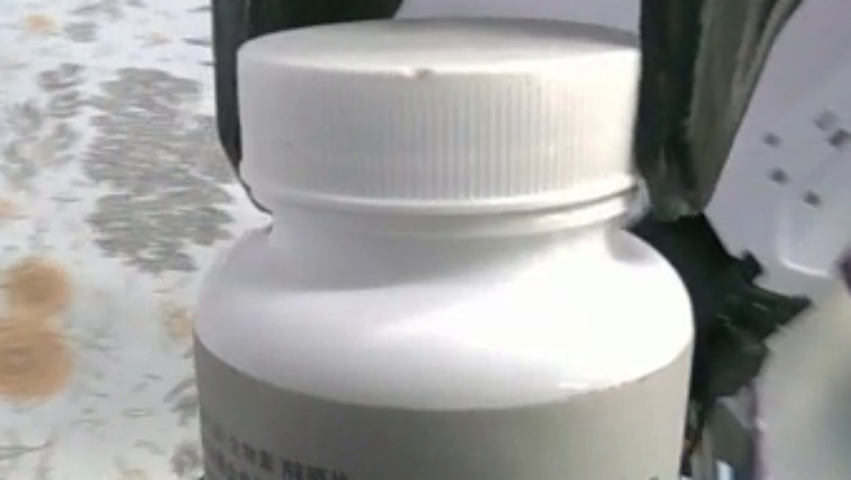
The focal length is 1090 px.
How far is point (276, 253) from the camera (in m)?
0.10
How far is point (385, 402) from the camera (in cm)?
9.1
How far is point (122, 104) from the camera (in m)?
0.60
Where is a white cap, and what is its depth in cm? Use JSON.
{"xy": [407, 114], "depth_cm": 8.8}
